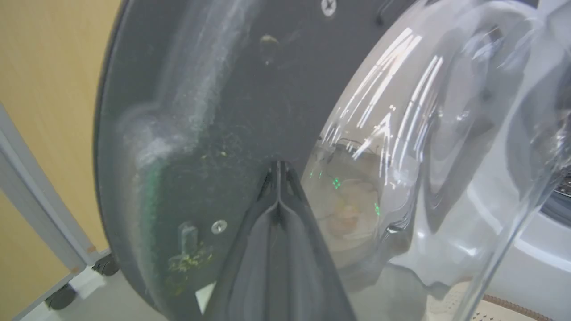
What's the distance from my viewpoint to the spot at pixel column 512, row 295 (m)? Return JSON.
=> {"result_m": 0.408}
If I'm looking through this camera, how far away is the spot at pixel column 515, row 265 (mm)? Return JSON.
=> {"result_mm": 395}
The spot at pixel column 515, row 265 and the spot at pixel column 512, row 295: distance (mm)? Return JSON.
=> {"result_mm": 74}
